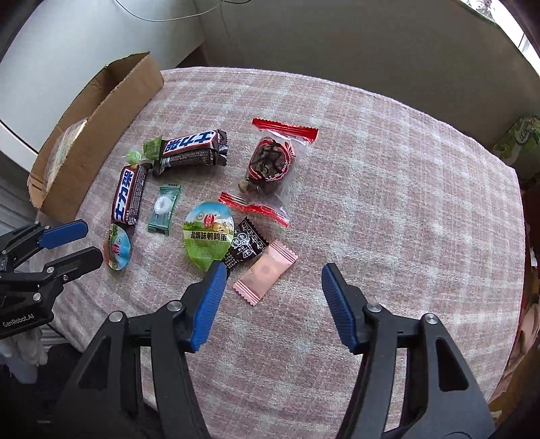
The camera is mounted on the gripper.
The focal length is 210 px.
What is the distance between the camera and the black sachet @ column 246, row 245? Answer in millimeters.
152 mm

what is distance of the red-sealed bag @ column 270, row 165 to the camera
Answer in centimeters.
14.7 cm

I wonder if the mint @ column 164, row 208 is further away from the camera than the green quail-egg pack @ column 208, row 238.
Yep

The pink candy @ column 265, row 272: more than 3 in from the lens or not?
Yep

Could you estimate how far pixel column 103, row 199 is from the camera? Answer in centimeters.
18.7 cm

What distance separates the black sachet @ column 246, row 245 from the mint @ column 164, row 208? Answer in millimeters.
84 mm

